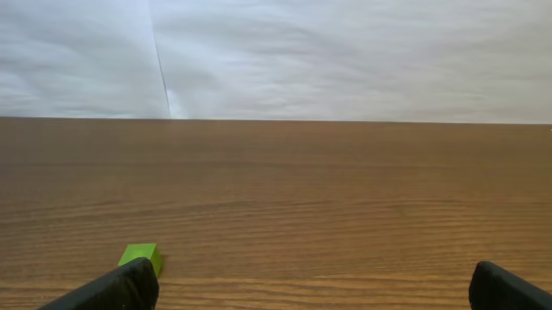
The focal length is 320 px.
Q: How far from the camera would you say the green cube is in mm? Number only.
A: 305
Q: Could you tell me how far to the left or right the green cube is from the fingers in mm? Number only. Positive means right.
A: -165
